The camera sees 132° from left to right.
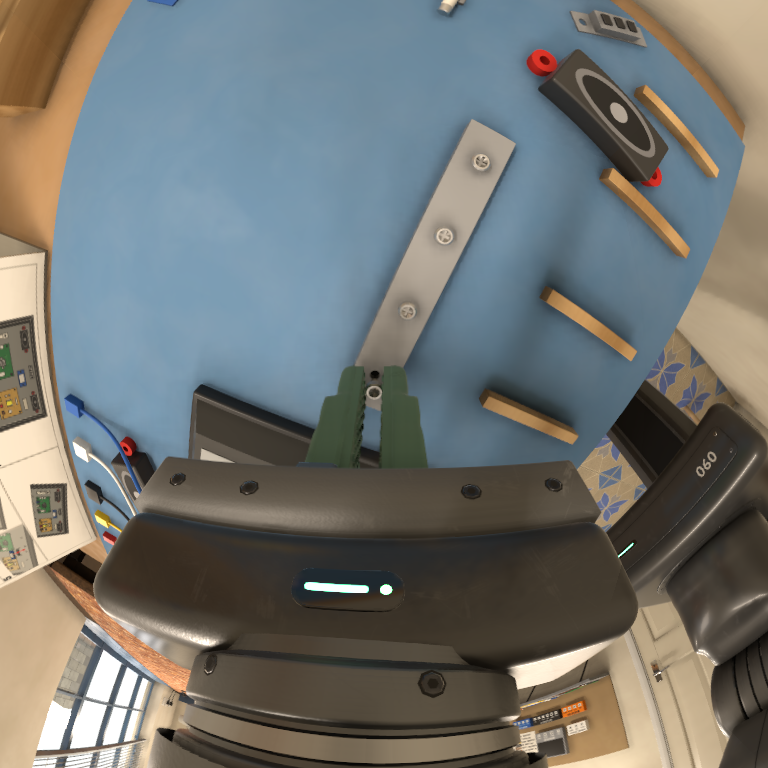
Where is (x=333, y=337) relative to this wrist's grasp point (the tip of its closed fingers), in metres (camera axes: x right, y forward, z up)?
(-0.023, 0.015, 0.025)

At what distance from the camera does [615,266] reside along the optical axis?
154 millimetres

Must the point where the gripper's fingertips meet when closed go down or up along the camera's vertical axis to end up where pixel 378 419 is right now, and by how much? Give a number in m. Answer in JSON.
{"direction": "down", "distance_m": 0.022}

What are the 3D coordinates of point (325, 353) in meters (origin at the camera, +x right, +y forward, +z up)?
(-0.033, 0.183, 0.017)

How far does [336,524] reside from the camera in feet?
0.20

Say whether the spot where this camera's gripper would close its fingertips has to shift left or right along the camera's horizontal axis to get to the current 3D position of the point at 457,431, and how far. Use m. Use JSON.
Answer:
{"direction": "right", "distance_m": 0.052}

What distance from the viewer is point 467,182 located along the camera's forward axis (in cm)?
13.0

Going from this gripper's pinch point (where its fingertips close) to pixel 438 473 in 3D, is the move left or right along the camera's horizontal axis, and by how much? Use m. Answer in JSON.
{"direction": "right", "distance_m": 0.017}

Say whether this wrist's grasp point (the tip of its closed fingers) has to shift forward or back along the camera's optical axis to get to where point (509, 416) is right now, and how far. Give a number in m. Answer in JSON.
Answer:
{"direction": "forward", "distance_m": 0.027}

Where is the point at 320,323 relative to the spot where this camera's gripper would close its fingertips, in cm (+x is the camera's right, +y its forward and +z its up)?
(-3.0, 1.1, 3.3)

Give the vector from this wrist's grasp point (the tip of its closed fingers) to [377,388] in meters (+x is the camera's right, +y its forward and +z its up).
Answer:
(0.002, -0.004, -0.002)

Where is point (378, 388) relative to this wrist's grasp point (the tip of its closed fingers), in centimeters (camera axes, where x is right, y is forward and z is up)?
(0.2, -0.4, -0.2)

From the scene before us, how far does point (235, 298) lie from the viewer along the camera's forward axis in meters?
0.17

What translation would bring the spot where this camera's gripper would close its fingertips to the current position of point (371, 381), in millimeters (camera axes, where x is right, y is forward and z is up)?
(-1, -2, 1)

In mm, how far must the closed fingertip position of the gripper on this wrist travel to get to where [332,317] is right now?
43

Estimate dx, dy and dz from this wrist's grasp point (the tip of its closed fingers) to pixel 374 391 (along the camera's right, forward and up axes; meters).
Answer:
(0.000, 0.000, -0.004)

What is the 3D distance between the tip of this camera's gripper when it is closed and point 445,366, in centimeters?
4.7
